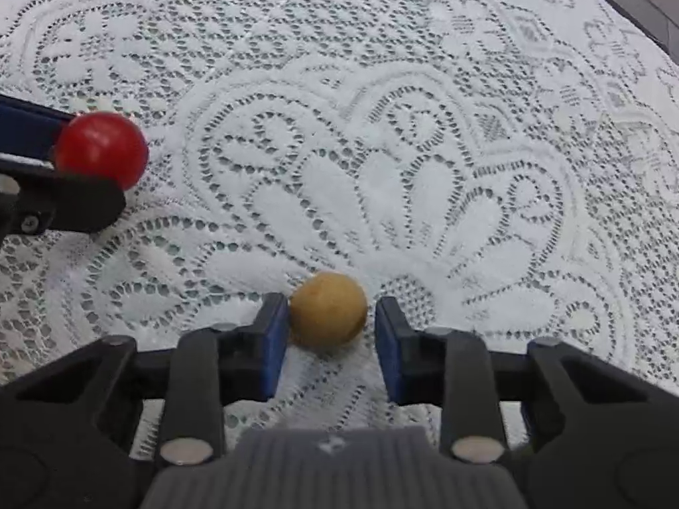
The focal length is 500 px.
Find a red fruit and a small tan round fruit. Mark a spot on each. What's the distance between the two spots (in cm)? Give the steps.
Red fruit: pixel (95, 143), depth ≈ 13.7 cm
Small tan round fruit: pixel (327, 307), depth ≈ 14.7 cm
Difference across the image ≈ 8.5 cm
Depth difference = 14.7 - 13.7 = 1.0 cm
Total distance = √(difference across the image² + depth difference²) = √(8.5² + 1.0²) = 8.6 cm
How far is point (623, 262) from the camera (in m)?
0.232
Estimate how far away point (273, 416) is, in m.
0.159
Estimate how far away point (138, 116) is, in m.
0.196
